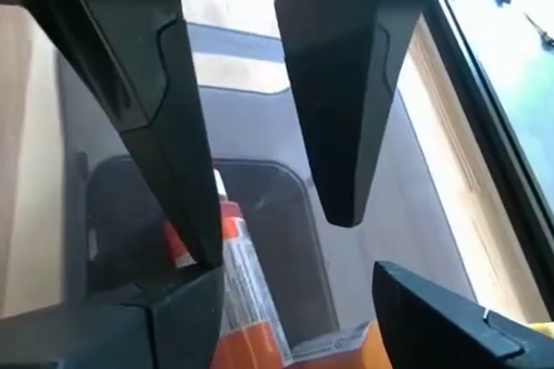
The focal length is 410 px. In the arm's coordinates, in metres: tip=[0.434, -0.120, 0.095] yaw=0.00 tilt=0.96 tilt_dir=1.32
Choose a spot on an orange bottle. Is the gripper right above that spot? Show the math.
Orange bottle: pixel (250, 367)
Going straight down, the gripper lands at: (243, 328)
Offset right in the picture ~ 0.003 m
Offset up in the picture ~ -0.014 m
Picture right, in the arm's axes = (cos(yaw), sin(yaw)) = (cos(0.00), sin(0.00)) = (1.000, 0.000)
Picture up, in the arm's axes = (-sin(yaw), cos(yaw)) = (0.000, 1.000)
Move = offset right * picture right + offset up * picture up = 0.003 * (1.000, 0.000) + (-0.014) * (0.000, 1.000) = (0.003, -0.014) m
Goal = tip + move = (0.434, -0.120) + (0.003, -0.014) = (0.437, -0.134) m
Distance to move = sqrt(0.003**2 + (-0.014)**2) = 0.014 m
Lined up (within 0.02 m)? 0.014 < 0.02, so yes
